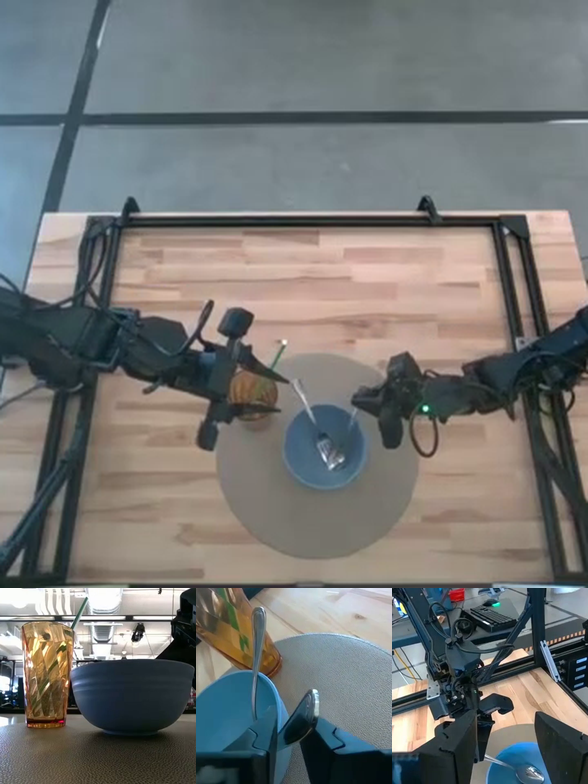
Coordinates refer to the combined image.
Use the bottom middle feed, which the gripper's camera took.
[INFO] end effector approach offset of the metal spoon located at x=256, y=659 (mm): 82
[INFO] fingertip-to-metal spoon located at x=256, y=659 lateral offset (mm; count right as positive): -28
